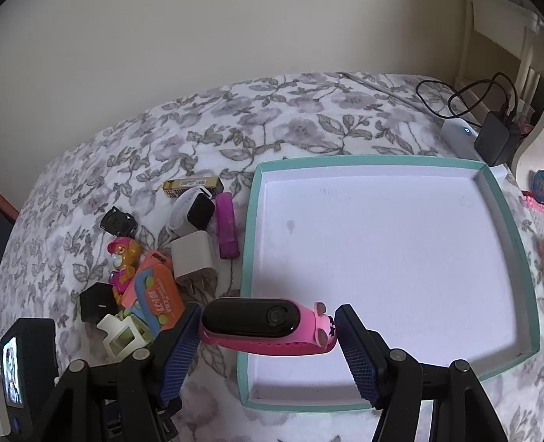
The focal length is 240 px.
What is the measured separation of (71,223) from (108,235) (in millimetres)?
145

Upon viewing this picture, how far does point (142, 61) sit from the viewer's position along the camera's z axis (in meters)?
0.405

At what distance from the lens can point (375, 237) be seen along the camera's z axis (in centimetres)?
21.7

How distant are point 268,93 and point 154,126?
0.791 feet

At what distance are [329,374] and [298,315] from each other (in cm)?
12.2

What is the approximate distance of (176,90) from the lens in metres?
0.473

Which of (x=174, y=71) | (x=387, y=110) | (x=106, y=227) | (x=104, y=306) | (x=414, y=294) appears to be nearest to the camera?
(x=414, y=294)

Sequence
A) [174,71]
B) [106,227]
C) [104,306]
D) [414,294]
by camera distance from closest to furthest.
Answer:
[414,294]
[104,306]
[106,227]
[174,71]

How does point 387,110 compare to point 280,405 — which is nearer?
point 280,405

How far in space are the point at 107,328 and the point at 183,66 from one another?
1.713ft

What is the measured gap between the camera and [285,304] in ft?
0.293

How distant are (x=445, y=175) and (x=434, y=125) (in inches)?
4.63

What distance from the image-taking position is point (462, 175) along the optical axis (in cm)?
23.1

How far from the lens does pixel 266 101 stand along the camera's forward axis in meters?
0.383

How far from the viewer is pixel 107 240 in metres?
0.289

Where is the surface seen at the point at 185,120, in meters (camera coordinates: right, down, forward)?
(-0.161, -0.195, 0.407)

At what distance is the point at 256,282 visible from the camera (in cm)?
21.0

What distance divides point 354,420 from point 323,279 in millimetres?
131

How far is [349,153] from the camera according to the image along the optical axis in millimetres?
284

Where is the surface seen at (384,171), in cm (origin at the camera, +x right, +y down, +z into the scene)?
(12.8, -5.9, 24.8)

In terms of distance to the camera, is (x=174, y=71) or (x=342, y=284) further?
(x=174, y=71)

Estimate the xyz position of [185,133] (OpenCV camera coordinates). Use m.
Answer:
(-0.149, -0.156, 0.380)

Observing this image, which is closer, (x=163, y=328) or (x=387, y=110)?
(x=163, y=328)
